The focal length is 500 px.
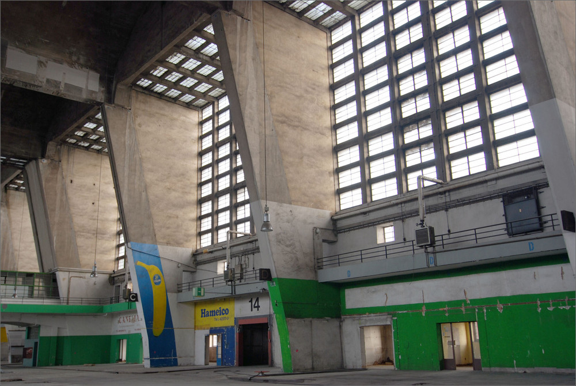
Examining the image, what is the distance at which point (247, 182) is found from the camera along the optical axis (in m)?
23.1

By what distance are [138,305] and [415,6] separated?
23079 millimetres

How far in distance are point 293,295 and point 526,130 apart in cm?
1194

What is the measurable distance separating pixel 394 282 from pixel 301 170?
705 cm

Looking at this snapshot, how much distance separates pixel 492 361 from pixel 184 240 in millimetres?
21202

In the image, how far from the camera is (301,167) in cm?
2511

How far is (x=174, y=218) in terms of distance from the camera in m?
33.6

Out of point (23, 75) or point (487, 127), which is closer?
point (487, 127)

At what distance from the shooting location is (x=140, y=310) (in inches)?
1206

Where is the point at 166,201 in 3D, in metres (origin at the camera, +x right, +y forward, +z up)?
(-8.06, 33.22, -0.59)

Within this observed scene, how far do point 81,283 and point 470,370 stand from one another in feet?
102

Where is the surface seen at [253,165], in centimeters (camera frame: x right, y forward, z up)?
(-158, 2270, 126)

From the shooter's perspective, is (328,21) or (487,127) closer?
(487,127)

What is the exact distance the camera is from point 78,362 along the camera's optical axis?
38.7m

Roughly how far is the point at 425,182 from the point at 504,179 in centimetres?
393

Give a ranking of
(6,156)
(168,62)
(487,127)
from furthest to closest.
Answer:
(6,156)
(168,62)
(487,127)

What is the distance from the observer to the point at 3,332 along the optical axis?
54.2 ft

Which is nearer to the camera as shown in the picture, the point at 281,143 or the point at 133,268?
the point at 281,143

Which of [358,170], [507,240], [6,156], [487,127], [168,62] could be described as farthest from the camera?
[6,156]

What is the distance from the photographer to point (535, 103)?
13391 mm

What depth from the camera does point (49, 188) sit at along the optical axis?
1564 inches

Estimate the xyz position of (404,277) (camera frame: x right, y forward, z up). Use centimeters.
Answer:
(513, 2209, -371)

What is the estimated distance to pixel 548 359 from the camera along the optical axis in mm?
17094
